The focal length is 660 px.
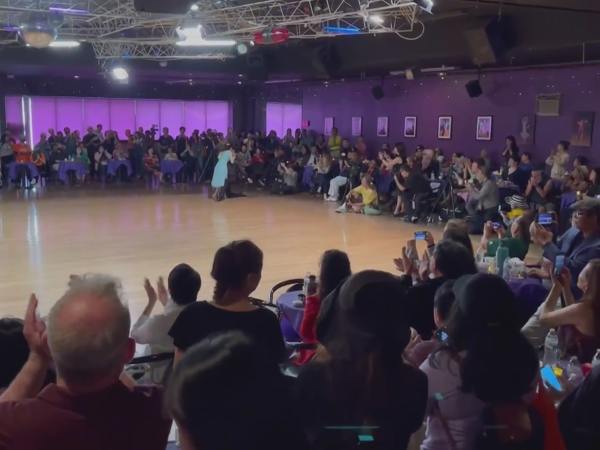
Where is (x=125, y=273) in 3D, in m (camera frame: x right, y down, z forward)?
(-1.67, 0.47, 6.25)

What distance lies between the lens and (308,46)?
13.7 metres

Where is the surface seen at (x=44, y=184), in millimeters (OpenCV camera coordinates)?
(-5490, -865, 14006)

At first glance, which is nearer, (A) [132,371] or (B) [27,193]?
(A) [132,371]

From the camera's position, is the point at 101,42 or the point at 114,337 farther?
the point at 101,42

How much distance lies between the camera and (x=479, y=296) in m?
1.89

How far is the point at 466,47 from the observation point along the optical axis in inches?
404

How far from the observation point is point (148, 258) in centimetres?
691

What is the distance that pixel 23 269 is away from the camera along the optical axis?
635 centimetres

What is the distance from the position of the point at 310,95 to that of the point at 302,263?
36.9ft

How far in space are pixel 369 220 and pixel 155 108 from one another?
10593mm

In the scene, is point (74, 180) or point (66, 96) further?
point (66, 96)

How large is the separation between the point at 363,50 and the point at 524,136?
3370 mm

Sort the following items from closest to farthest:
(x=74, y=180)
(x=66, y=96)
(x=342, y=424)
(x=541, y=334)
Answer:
(x=342, y=424) → (x=541, y=334) → (x=74, y=180) → (x=66, y=96)

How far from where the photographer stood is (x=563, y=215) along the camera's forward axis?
29.0 feet

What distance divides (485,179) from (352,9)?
3.25 m

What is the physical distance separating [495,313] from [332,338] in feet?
1.55

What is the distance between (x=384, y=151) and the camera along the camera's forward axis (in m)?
13.3

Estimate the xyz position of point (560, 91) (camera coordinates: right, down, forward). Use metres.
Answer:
(4.39, -2.26, 11.35)

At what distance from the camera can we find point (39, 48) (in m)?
13.5

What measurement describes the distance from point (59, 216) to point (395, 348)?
8839 millimetres

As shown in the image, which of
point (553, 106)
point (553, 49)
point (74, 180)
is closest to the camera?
point (553, 49)

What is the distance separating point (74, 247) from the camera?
7.42 m
